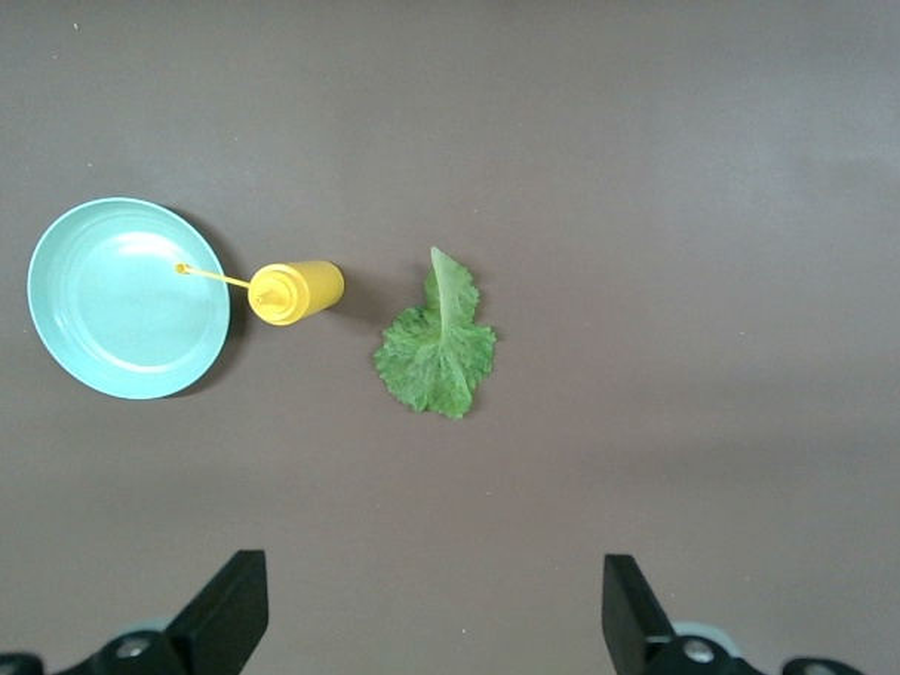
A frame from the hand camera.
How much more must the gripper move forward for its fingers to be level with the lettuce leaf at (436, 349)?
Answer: about 42.1cm
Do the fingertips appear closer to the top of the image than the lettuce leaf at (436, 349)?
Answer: no
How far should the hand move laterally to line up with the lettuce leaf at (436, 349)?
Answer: left by 2.7cm
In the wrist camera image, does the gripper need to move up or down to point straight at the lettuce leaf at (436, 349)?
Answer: up
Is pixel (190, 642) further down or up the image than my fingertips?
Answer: down
